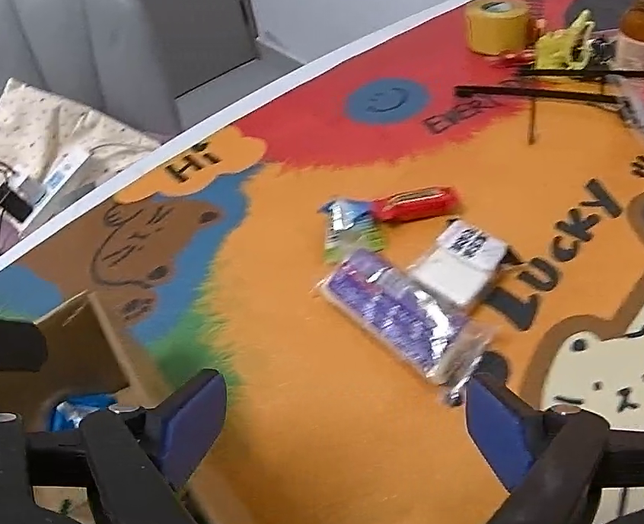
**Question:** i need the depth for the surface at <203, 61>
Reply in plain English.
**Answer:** Around 213.1 centimeters.

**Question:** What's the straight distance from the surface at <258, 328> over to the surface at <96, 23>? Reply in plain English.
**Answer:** Around 82.4 centimeters.

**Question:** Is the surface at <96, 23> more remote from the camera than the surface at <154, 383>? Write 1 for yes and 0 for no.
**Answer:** 1

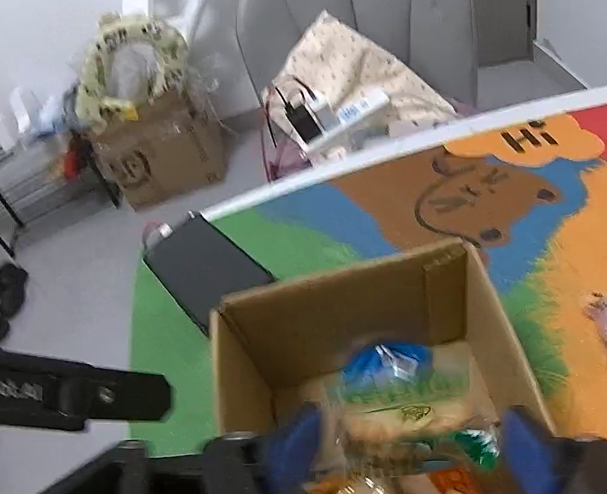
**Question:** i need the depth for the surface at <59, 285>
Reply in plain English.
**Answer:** Around 179.8 centimeters.

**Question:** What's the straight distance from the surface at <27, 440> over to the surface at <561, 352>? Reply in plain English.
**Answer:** Around 157.9 centimeters.

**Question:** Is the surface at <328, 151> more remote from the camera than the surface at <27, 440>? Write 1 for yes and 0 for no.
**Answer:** 0

